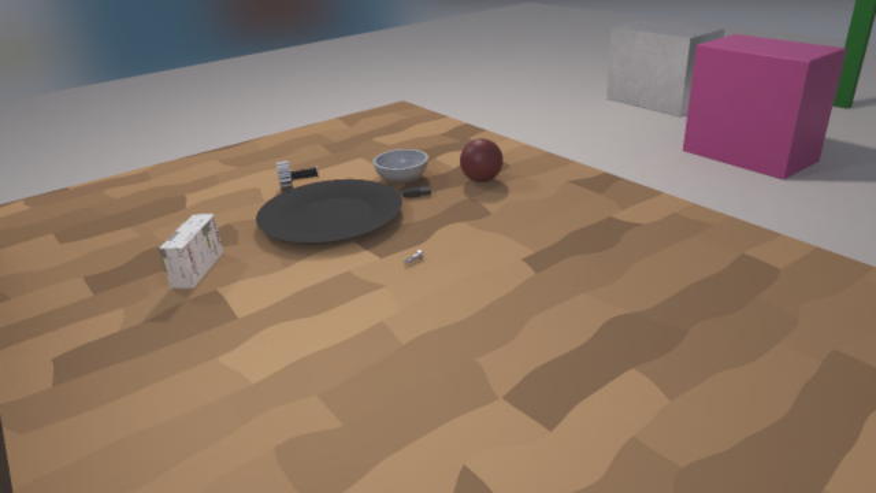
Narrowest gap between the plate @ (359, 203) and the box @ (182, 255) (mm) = 54
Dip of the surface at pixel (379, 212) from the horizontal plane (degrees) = 17
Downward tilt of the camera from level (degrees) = 29
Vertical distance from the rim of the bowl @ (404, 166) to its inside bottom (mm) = 31
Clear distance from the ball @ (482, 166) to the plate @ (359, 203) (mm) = 109
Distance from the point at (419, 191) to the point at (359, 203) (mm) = 91
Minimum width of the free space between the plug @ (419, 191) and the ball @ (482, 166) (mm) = 57
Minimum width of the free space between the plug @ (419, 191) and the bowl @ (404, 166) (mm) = 23
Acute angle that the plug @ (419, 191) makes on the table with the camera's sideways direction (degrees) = 7
